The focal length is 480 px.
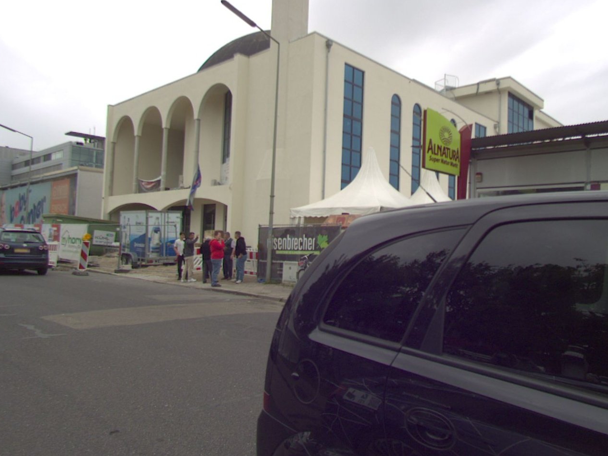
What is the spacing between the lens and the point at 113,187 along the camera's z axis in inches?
1584

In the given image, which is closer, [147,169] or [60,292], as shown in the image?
[60,292]

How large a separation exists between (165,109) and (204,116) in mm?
2798

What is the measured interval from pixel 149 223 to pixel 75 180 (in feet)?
90.0

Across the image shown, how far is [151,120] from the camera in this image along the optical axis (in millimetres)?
40447

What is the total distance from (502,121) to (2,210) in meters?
58.6

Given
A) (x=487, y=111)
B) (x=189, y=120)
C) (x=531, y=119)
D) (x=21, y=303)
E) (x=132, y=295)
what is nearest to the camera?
(x=21, y=303)

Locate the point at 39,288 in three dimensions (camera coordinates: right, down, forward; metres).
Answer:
(-6.90, 1.51, 13.20)

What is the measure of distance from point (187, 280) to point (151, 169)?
27.4 m

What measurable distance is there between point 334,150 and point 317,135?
1443 millimetres

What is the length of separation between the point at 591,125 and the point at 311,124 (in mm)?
13335

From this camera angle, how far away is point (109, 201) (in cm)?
3970

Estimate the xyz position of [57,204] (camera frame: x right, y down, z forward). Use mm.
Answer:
(-23711, -2267, 48237)

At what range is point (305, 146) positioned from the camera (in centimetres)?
2412

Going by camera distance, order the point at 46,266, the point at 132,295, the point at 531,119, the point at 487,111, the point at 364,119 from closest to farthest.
the point at 132,295 < the point at 46,266 < the point at 364,119 < the point at 487,111 < the point at 531,119

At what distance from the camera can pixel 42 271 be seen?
55.8 feet

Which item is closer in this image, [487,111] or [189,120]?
[189,120]

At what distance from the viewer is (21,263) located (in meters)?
16.2

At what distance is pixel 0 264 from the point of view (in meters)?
16.0

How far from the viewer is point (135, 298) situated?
1160 cm

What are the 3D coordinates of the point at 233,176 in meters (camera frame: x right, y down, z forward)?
(-3.94, -2.88, 27.31)

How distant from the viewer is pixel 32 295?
454 inches

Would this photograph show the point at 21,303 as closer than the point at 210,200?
Yes
